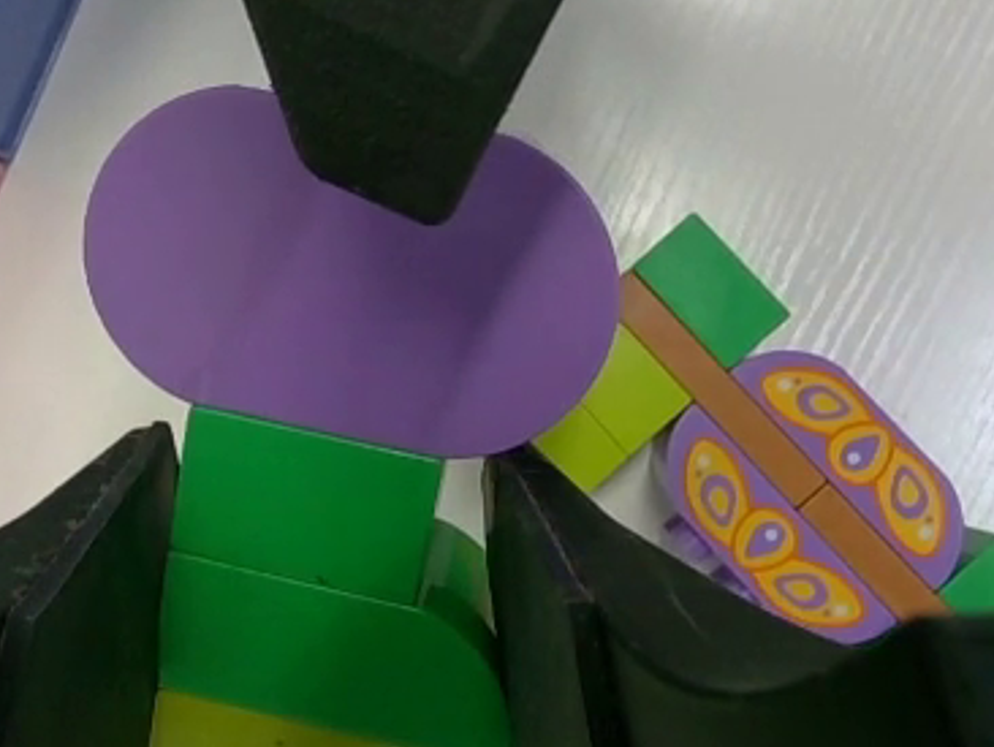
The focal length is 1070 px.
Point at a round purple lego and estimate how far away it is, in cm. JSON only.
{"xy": [346, 278], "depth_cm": 12.2}
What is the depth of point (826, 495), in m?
0.230
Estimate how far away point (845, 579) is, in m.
0.228
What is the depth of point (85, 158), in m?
0.294
